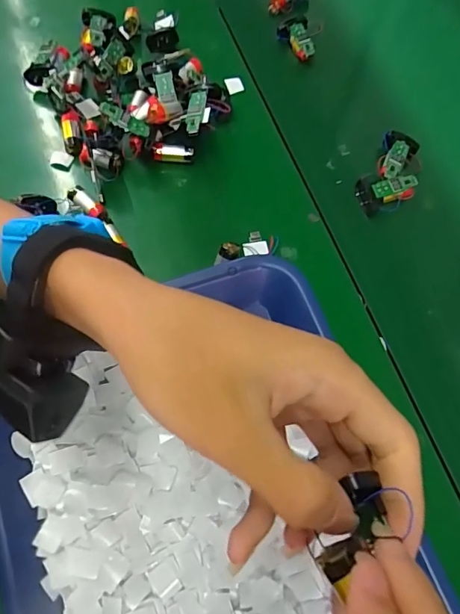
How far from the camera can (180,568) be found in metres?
0.293

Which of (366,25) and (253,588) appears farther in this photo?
(366,25)

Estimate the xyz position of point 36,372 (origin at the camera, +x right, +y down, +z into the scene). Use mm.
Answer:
(-85, 29, 199)

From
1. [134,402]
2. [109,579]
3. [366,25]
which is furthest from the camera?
[366,25]

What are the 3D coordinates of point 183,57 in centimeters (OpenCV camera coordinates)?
(-4.6, -24.5, 44.6)

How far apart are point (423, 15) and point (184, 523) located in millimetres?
970

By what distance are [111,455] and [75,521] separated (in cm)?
4.5

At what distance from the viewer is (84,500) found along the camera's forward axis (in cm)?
29.9

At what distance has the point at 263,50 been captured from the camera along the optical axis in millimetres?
505

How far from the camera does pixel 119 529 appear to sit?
0.973ft

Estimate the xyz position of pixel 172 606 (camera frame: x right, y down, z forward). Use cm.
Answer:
(-3.6, 18.7, 28.5)

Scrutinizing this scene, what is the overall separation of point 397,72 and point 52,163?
0.827m

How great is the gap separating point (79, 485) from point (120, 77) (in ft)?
1.180

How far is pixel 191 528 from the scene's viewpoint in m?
0.301

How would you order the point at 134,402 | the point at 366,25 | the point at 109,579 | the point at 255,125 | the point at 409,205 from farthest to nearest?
the point at 409,205 > the point at 366,25 > the point at 255,125 > the point at 134,402 > the point at 109,579

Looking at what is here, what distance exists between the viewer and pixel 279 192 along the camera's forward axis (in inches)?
20.22

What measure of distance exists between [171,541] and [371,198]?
32.7cm

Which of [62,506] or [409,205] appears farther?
[409,205]

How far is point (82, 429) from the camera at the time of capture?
31.8 cm

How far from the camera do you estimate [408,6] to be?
2.738ft

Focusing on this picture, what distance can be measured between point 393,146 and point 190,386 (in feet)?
1.193

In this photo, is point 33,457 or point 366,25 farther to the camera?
point 366,25

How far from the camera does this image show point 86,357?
0.338m
